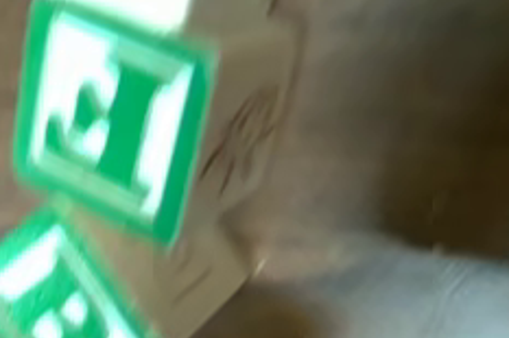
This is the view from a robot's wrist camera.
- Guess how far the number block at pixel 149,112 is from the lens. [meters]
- Roughly 0.095 meters from the viewpoint.
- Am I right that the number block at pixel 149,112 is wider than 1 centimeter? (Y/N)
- Y
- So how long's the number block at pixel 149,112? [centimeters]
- Looks like 4.0 centimeters.
